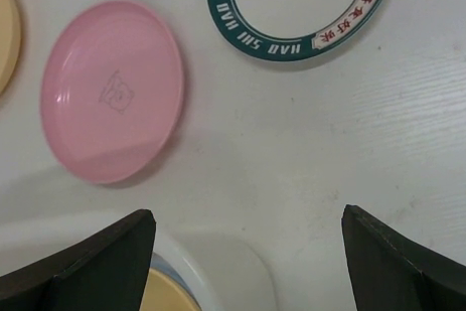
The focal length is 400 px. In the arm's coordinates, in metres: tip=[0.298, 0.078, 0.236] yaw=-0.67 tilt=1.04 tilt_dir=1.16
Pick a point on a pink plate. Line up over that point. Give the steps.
Pink plate: at (113, 81)
Going straight down, the gripper lands at: (355, 211)
Gap right in the picture ~ -0.261 m
Gap up in the picture ~ 0.148 m
Picture right, in the arm's axes = (cos(yaw), sin(yaw)) = (cos(-0.67), sin(-0.67)) = (0.784, -0.621)
Picture up, in the arm's axes = (-sin(yaw), cos(yaw)) = (0.621, 0.784)
Move = gap right * picture right + gap up * picture up = -0.261 * (0.784, -0.621) + 0.148 * (0.621, 0.784) = (-0.113, 0.278) m
New position = tip + move = (0.298, 0.078) + (-0.113, 0.278) = (0.185, 0.356) m
Distance to move = sqrt((-0.113)**2 + 0.278**2) = 0.300 m
Lined up before the move (within 0.02 m)? 0.300 >= 0.02, so no
